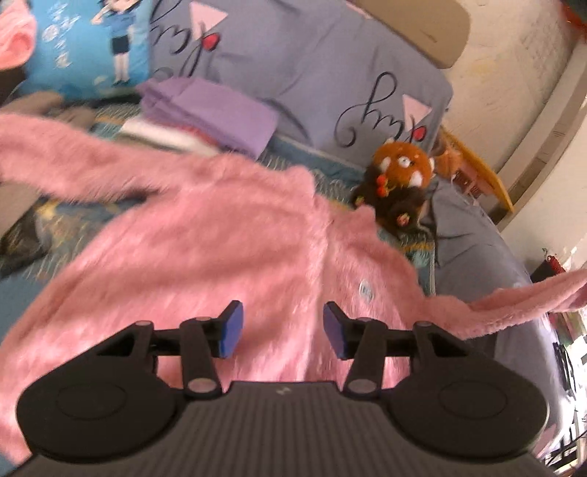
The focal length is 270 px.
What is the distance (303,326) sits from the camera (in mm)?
235

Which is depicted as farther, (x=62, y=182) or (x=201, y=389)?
(x=62, y=182)

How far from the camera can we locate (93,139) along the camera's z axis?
25.1 centimetres

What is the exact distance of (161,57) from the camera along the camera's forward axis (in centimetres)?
49.8

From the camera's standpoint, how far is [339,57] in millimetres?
544

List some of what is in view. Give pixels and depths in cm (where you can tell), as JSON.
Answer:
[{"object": "fluffy pink sweater", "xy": [205, 249]}, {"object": "blue cartoon cushion", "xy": [91, 43]}, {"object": "grey pillows", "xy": [312, 73], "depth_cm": 56.3}, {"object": "blue bedspread", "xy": [22, 301]}, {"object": "red-panda plush toy", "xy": [400, 183], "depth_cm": 58.5}]

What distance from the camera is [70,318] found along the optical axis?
0.470ft

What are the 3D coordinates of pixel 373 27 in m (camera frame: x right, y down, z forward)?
(0.228, -0.544, 0.510)

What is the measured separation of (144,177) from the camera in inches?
10.80

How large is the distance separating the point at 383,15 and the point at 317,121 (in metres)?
0.373

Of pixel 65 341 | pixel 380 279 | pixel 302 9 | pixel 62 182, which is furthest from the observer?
pixel 302 9

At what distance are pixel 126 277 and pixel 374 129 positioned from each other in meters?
0.653

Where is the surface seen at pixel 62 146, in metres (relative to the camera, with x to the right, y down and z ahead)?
(-0.263, -0.111, 0.227)

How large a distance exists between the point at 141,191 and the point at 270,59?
18.55 inches

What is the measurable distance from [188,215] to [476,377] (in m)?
0.289

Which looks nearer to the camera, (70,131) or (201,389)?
(201,389)

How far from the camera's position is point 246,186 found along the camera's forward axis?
14.85 inches

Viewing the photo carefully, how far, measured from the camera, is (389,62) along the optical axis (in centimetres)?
55.2
